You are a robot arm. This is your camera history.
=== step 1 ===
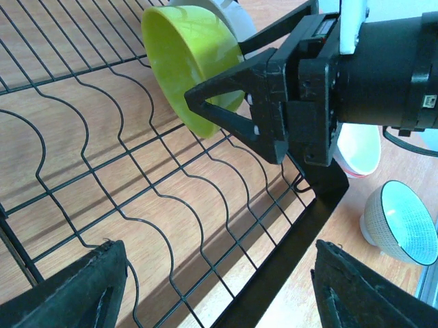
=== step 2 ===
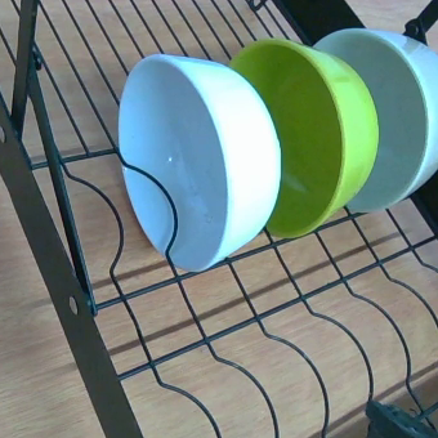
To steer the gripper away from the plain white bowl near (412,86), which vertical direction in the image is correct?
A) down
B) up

A)

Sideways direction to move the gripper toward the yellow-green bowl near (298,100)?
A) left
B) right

B)

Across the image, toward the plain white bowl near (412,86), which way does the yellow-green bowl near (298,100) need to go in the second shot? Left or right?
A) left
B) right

B)

